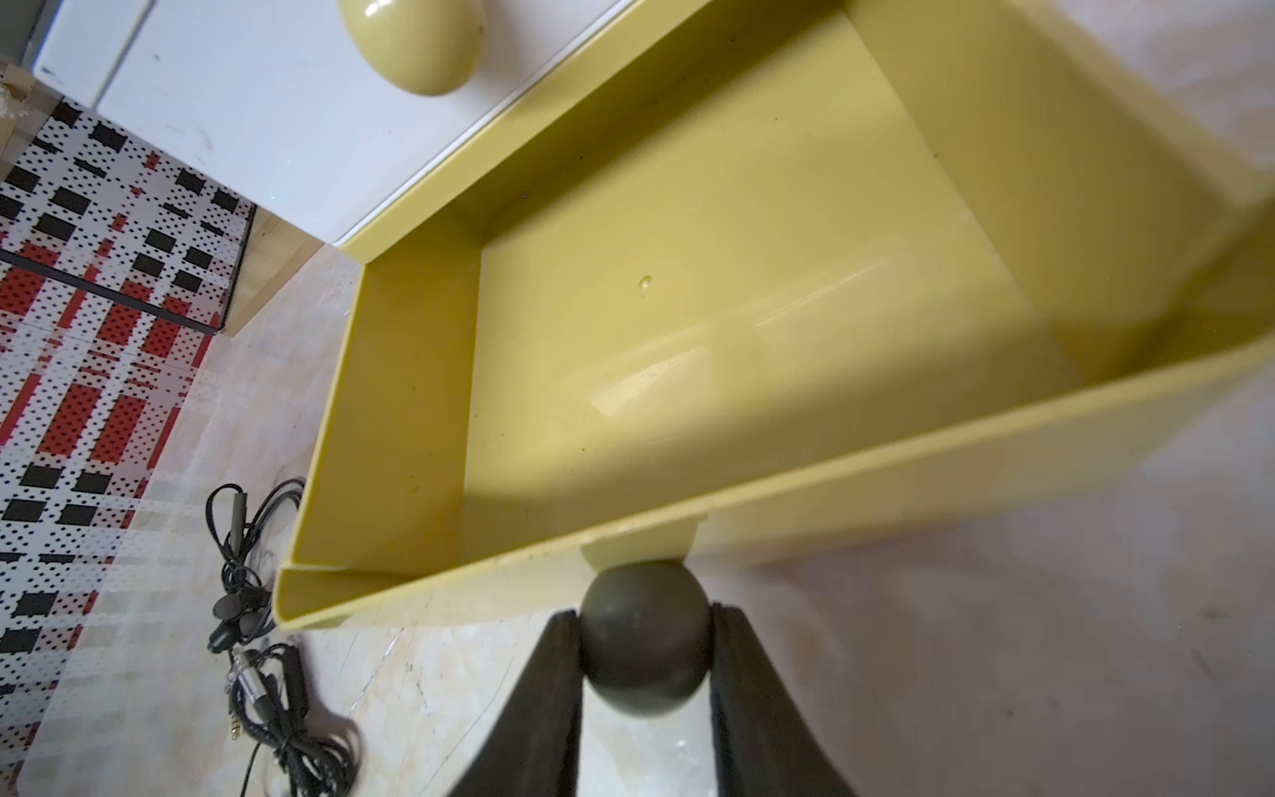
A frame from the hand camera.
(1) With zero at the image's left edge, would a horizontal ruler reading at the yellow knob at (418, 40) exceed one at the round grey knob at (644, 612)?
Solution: no
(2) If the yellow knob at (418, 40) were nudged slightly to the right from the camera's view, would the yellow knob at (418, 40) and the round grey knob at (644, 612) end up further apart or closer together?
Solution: closer together
